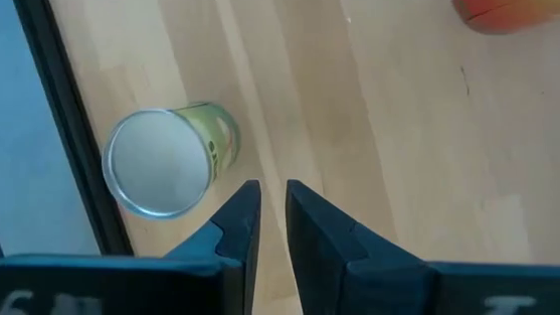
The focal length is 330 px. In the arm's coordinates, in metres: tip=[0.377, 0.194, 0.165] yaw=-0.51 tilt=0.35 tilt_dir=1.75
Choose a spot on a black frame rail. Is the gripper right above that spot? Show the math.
Black frame rail: at (68, 124)
Going straight down, the gripper lands at: (299, 144)
Error right in the picture ≈ -0.204 m
Error up in the picture ≈ 0.017 m
Picture right, in the arm's axes = (cos(yaw), sin(yaw)) = (cos(-0.51), sin(-0.51)) = (0.873, -0.488)
Picture up, in the arm's axes = (-sin(yaw), cos(yaw)) = (0.488, 0.873)
Move = error right × picture right + error up × picture up = -0.204 × (0.873, -0.488) + 0.017 × (0.488, 0.873) = (-0.170, 0.114) m
Target = tip + move = (0.377, 0.194) + (-0.170, 0.114) = (0.207, 0.308) m
Distance to move = √((-0.170)² + 0.114²) = 0.205 m
Lined up (within 0.02 m)? 0.205 ≥ 0.02, so no
